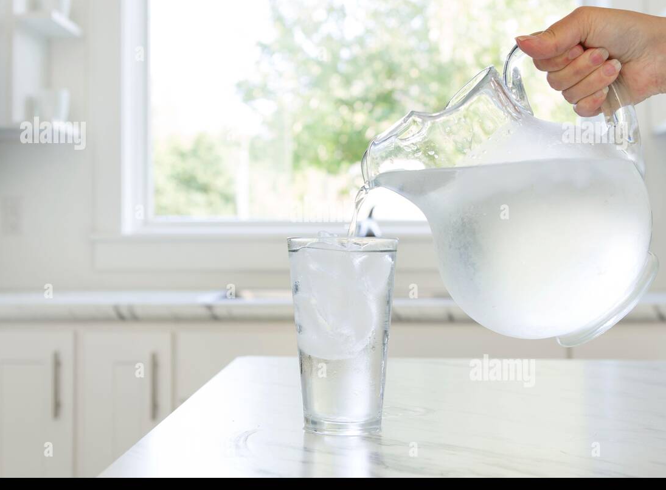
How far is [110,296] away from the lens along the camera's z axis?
1.98 meters

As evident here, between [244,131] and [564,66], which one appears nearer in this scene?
[564,66]

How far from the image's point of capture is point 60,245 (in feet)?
7.51

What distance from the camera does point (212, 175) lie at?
2460 mm

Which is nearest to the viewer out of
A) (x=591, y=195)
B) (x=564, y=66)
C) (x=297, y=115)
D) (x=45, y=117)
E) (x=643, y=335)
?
(x=591, y=195)

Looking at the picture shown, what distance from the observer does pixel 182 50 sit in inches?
96.8

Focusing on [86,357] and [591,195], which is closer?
[591,195]

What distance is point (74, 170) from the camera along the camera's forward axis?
229 cm

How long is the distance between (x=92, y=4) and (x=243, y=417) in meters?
2.04

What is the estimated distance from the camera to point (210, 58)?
2463 mm

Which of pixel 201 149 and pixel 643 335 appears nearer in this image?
pixel 643 335

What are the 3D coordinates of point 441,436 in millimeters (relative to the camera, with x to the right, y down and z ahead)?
(83, 147, 544)

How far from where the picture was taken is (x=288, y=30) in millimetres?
2429

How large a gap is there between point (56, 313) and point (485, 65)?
1580 mm

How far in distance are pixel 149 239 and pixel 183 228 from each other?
170 millimetres

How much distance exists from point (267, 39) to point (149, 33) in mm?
402

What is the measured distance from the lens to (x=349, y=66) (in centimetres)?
242

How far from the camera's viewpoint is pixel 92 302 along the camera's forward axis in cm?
174

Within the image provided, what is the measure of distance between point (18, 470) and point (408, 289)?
1.20m

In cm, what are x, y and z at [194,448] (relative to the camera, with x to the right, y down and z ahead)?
(-10, 14, 50)

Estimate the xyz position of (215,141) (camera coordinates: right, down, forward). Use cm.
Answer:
(-41, -36, 246)

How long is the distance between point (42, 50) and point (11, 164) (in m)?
0.38

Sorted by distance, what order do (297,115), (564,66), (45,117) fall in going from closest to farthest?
(564,66)
(45,117)
(297,115)
